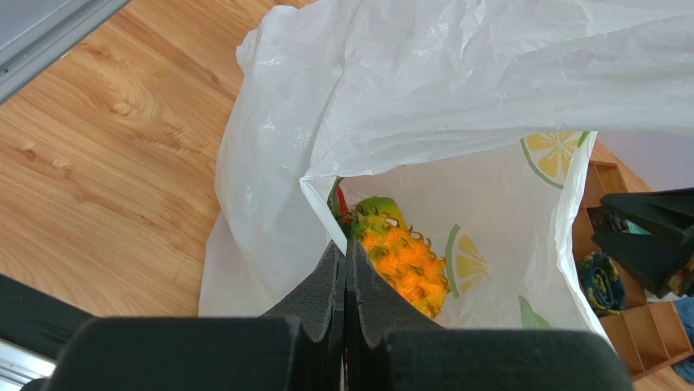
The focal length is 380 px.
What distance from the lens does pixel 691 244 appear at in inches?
13.48

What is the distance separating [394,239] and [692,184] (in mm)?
914

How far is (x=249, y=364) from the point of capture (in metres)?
0.031

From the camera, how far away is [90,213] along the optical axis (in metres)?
0.320

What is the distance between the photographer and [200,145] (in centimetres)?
38.8

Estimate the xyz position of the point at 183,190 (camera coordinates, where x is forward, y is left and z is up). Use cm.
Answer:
(36.4, 15.6, 0.4)

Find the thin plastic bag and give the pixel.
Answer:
[427,81]

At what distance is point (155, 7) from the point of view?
0.418 m

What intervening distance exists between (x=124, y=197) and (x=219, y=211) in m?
0.082

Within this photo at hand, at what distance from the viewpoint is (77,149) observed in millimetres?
332

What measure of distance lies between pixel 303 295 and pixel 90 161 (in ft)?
1.078

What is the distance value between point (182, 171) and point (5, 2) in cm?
21.3

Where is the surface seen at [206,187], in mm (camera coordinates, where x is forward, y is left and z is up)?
(376, 138, 8)

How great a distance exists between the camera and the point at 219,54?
0.438 metres

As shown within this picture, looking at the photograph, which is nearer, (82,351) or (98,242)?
(82,351)

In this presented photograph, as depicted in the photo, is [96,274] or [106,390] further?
[96,274]

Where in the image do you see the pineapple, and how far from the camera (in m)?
(406,260), 0.290 m

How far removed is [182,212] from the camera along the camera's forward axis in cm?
35.7

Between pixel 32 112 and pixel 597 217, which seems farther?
pixel 597 217
